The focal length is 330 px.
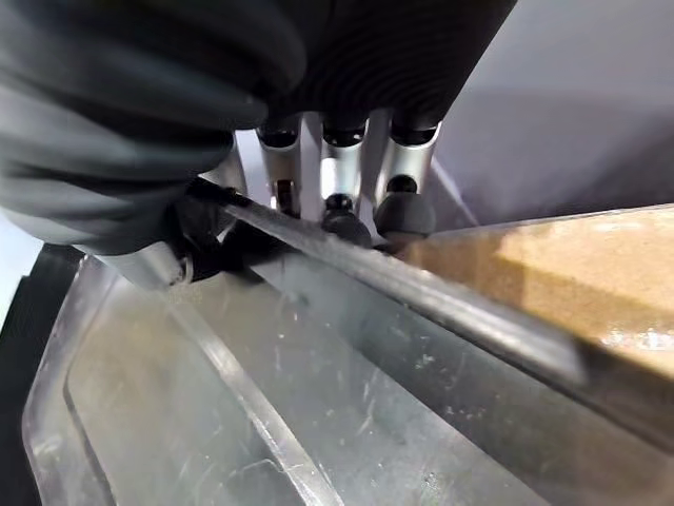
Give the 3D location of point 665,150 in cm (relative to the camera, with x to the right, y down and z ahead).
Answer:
(16.8, -5.8, 16.0)

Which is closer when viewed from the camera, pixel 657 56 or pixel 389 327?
pixel 389 327

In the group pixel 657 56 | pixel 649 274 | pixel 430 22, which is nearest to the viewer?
pixel 430 22

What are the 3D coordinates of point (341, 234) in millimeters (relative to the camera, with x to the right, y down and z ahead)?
(7, -11, 107)

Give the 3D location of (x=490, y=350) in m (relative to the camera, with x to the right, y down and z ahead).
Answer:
(0.032, 0.015, 0.063)

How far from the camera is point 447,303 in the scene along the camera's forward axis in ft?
0.22

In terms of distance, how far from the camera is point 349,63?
0.07 metres

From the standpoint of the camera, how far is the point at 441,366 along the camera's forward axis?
8.0 centimetres

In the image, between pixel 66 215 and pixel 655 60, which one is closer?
pixel 66 215

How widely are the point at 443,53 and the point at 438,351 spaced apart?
0.214 feet

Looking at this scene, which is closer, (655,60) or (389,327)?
(389,327)

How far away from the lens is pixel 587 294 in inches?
3.73

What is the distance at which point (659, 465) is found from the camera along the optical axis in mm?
59

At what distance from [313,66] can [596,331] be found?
9.9cm

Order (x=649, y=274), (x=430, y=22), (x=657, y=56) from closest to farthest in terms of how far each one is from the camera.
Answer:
(x=430, y=22) < (x=649, y=274) < (x=657, y=56)

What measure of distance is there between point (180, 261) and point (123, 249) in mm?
20

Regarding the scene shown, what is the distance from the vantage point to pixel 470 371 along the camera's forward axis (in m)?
0.07

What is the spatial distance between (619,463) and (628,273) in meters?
0.05

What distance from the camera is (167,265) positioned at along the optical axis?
0.10m

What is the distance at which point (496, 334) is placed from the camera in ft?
0.20

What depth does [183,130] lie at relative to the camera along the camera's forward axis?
60mm

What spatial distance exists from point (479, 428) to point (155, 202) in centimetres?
9.0

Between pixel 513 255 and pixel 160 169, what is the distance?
10.5 centimetres
